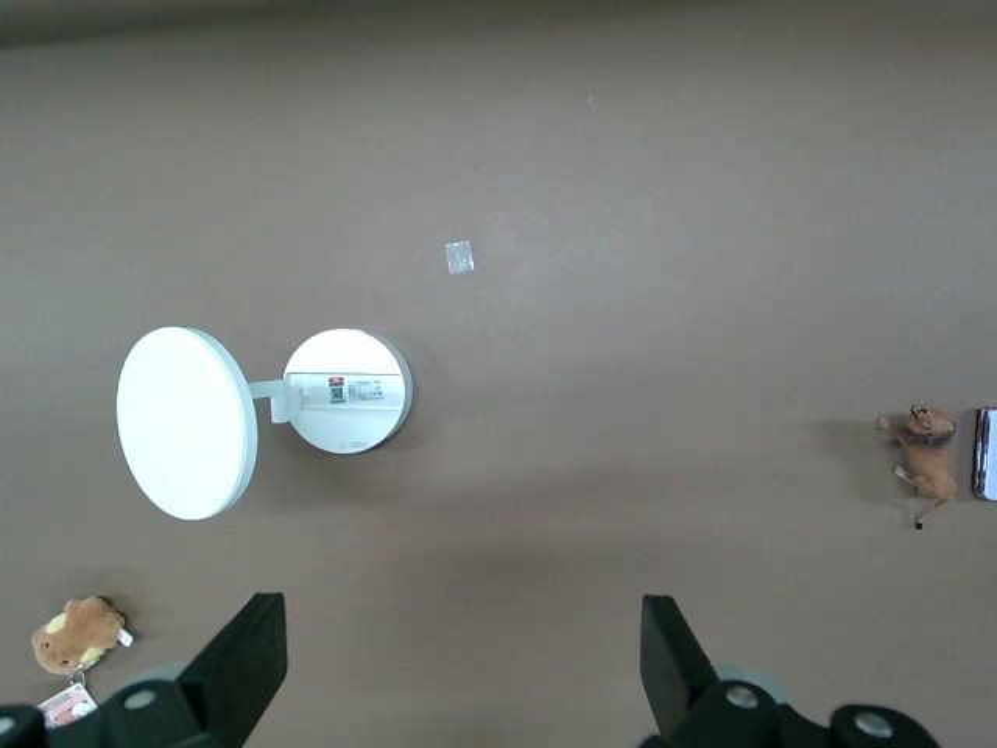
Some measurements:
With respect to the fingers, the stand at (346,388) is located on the left.
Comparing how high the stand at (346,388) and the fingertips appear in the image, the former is higher.
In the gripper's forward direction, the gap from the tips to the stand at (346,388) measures 16 in.
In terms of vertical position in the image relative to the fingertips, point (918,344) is further up.
